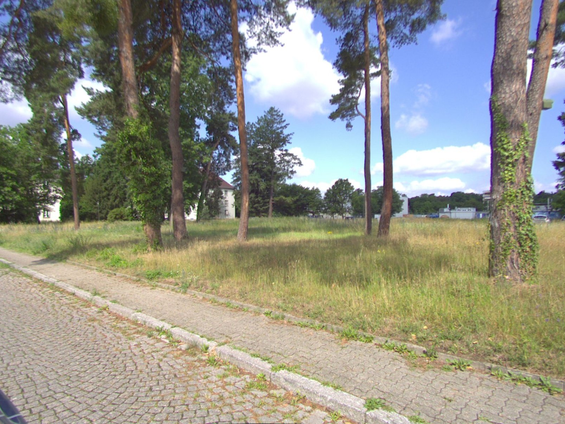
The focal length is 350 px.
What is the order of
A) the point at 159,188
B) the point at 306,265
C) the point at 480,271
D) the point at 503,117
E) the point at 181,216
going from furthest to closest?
the point at 181,216
the point at 159,188
the point at 306,265
the point at 480,271
the point at 503,117

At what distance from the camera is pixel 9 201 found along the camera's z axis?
50.1 m

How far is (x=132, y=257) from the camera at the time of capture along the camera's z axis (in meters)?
11.4

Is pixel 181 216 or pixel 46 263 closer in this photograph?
pixel 46 263

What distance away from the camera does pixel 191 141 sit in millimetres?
47837

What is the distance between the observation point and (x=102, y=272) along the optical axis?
9.47 meters

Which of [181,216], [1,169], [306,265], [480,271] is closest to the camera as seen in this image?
[480,271]

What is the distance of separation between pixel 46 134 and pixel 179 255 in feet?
113

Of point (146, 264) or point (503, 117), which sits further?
point (146, 264)

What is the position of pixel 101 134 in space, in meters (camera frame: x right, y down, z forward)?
(-9.90, -4.10, 18.70)

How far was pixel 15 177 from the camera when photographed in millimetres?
48715

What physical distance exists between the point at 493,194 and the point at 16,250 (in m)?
19.9

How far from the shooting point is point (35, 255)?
14.3 m

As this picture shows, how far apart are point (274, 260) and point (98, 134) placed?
14.8 meters

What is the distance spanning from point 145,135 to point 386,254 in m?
7.84

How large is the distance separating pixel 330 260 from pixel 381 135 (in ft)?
32.9

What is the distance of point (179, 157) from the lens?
18215mm

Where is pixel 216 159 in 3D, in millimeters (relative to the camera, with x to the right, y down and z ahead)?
(-11149, -8564, 59150)

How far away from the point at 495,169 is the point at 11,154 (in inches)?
2488

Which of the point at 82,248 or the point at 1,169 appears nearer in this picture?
the point at 82,248

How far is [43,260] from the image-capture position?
12731mm

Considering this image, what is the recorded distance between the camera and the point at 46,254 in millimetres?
13891

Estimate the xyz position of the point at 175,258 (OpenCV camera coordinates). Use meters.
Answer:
(-3.00, 1.26, 9.68)
